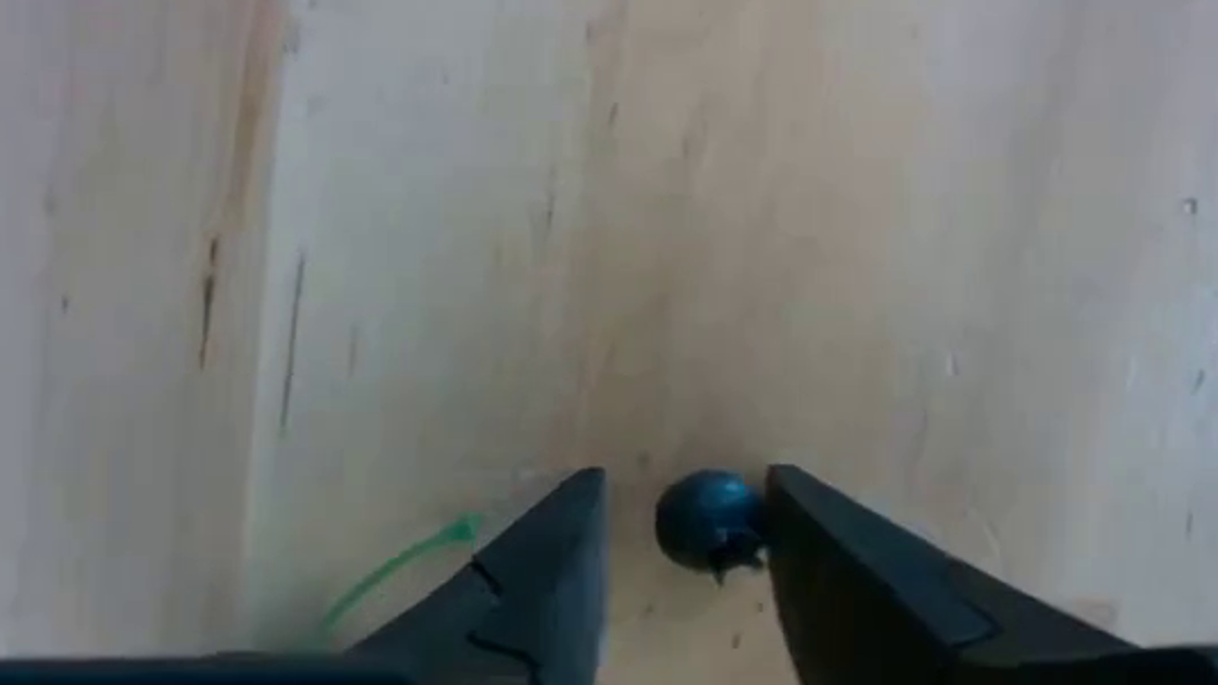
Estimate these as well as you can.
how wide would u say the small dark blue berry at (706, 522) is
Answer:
16 mm.
